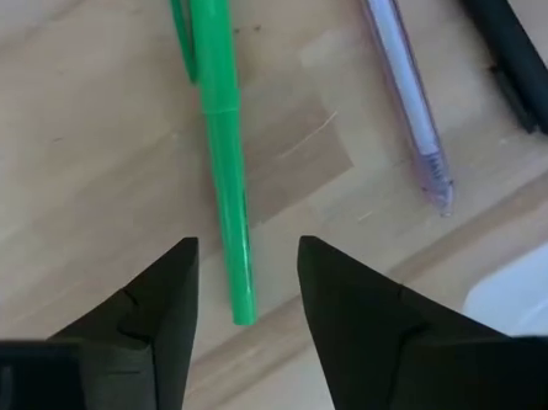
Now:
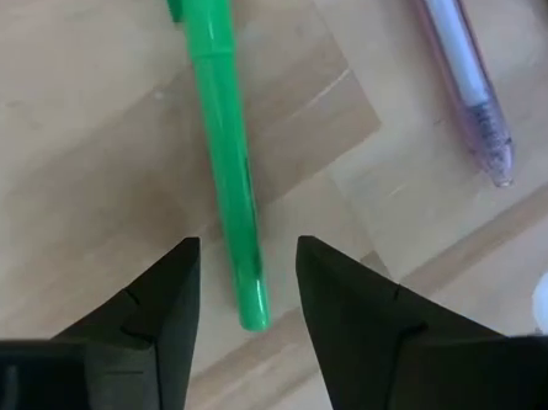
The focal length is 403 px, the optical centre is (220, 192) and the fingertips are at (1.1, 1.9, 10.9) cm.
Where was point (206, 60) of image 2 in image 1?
[214, 117]
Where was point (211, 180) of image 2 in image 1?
[214, 205]
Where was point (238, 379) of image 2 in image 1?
[231, 361]
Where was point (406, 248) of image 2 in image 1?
[368, 262]
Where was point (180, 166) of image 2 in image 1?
[189, 193]
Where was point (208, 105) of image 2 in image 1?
[216, 149]
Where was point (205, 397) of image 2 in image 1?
[202, 375]
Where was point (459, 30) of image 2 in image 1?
[416, 94]
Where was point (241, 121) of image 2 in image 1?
[241, 162]
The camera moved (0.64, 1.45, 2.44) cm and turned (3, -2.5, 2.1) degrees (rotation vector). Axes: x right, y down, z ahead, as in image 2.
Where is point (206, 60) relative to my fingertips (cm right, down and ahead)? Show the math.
Same point in image 1: (214, 117)
Lens distortion: small
Without the rotation = (214, 117) rotated by (-3, 2.5, -2.1) degrees = (229, 139)
Disparity in y = 139 − 60 = 79 px
Pixels from centre = 139 − 192 = -53 px
Depth = (focal length × move down − pixels from centre × move ahead) / disparity = (403 × 1.45 − (-53) × 2.44) / 79 = (584.35 − (-129.32)) / 79 = 713.67 / 79 = 9.0 cm
Right of the camera = (x − centre x) × depth / focal length = (206 − 220) × 9.0 / 403 = -0.3 cm
Down from the camera = (y − centre y) × depth / focal length = (60 − 192) × 9.0 / 403 = -2.9 cm
Offset = (right, down, depth) − fingertips = (-0.3, -2.9, 9.0) − (1.1, 1.9, 10.9) = (-1.4, -4.8, -1.9) cm
Between the fingers? no
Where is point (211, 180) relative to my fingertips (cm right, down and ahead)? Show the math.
Same point in image 1: (214, 205)
Lens distortion: small
Without the rotation = (214, 205) rotated by (-3, 2.5, -2.1) degrees = (232, 226)
Disparity in y = 226 − 180 = 46 px
Pixels from centre = 226 − 192 = 34 px
Depth = (focal length × move down − pixels from centre × move ahead) / disparity = (403 × 1.45 − 34 × 2.44) / 46 = (584.35 − 82.96) / 46 = 501.39 / 46 = 10.9 cm
Right of the camera = (x − centre x) × depth / focal length = (211 − 220) × 10.9 / 403 = -0.2 cm
Down from the camera = (y − centre y) × depth / focal length = (180 − 192) × 10.9 / 403 = -0.3 cm
Offset = (right, down, depth) − fingertips = (-0.2, -0.3, 10.9) − (1.1, 1.9, 10.9) = (-1.3, -2.2, 0.0) cm
Between the fingers? no
